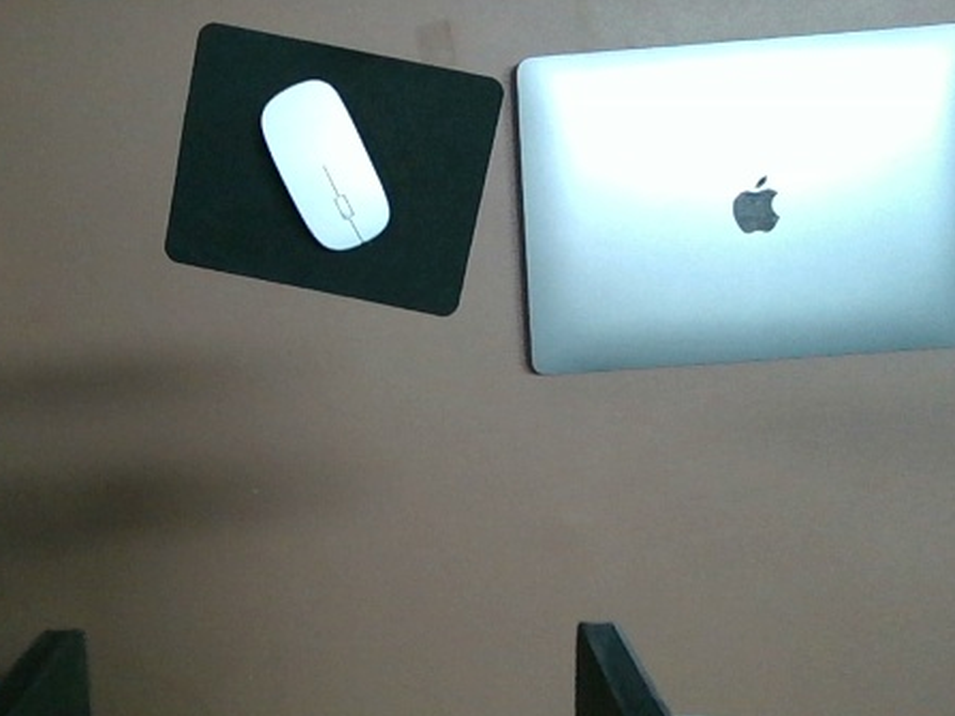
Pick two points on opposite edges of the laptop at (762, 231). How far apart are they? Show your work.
Physical size ≈ 20.8 cm
Edges: (749, 42), (771, 357)
Apparent size = √((771 - 749)² + (357 - 42)²) = 316 px
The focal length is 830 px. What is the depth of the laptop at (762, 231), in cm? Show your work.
Depth = focal length · physical size / apparent size = 830 · 20.8 / 316 = 54.6 cm
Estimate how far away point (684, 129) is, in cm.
53.8
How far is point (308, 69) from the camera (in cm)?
54.5
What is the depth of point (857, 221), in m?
0.544
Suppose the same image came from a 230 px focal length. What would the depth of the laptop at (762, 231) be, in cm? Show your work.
Depth = focal length · physical size / apparent size = 230 · 20.8 / 316 = 15.1 cm
